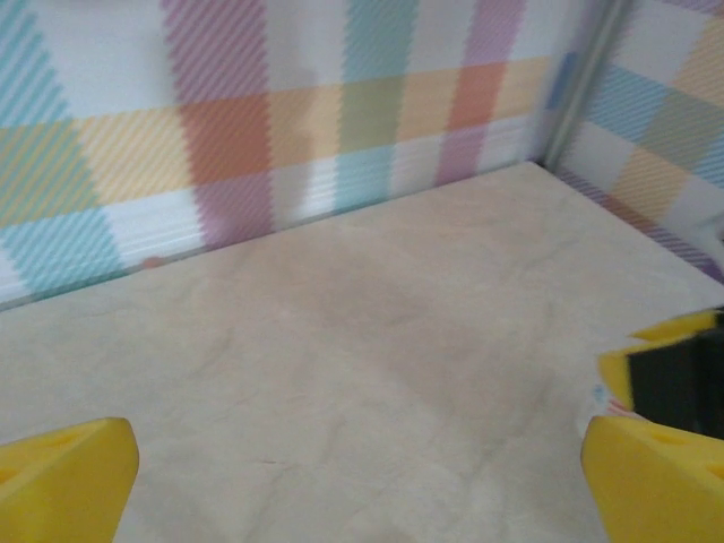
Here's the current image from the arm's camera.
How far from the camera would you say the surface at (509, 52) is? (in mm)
593 millimeters
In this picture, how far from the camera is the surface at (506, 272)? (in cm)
53.6 centimeters
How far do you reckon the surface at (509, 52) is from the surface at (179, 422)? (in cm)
59.4 centimeters
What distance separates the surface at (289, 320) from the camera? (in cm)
44.9 centimeters
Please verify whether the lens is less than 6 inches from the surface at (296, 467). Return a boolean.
False
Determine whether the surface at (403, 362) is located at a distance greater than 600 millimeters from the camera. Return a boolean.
False
